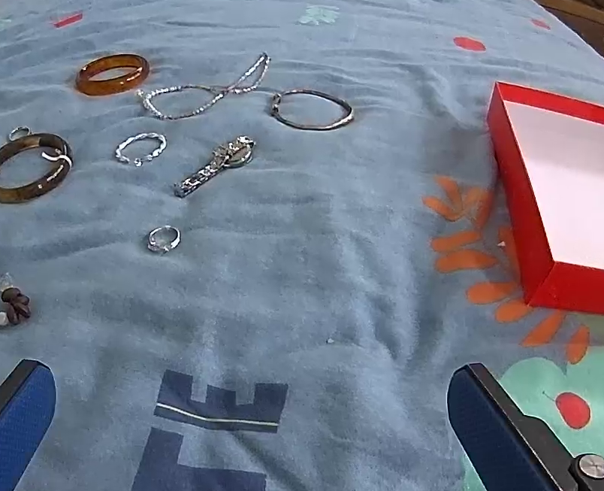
<question>Find the real distance, not the image one, between the spot at pixel 242,82 and the spot at pixel 306,486. Reply in plain English.</question>
<answer>It's about 34.0cm.</answer>
<question>I want to know how far the spot at pixel 242,82 is from the camera. Reply in plain English.</question>
<answer>40.1cm or so.</answer>
<question>Which one is farther, camera-wise: the spot at pixel 118,169 or the spot at pixel 306,486? Reply in plain English.</question>
<answer>Looks like the spot at pixel 118,169.</answer>
<question>How far is the spot at pixel 591,128 from where the picture was taken? Reply in plain English.</question>
<answer>35.7cm, roughly.</answer>
<question>Is the spot at pixel 176,488 more in the foreground than the spot at pixel 19,88? (Y/N)</question>
<answer>Y</answer>
<question>In this picture, how far from the camera is the spot at pixel 342,218? Reply in plain English.</question>
<answer>Around 27.5cm.</answer>
